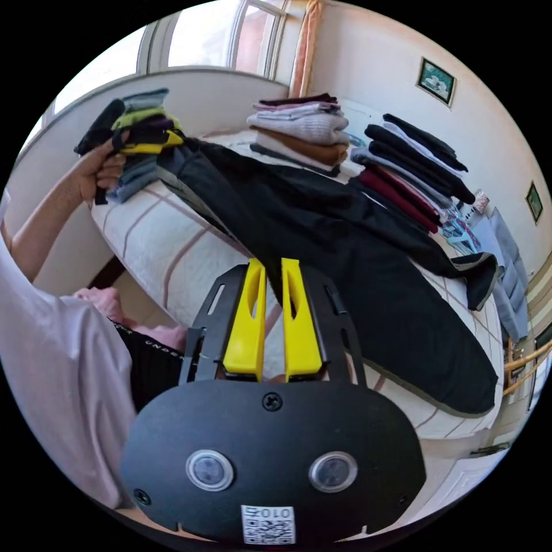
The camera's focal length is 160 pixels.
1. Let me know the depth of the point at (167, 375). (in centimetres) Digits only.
17.8
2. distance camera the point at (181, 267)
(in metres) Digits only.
0.242
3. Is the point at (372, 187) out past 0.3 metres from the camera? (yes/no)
yes
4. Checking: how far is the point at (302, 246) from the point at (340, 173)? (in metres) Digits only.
0.520
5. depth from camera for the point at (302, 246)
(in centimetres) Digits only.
25.3
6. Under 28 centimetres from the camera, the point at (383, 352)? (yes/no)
yes
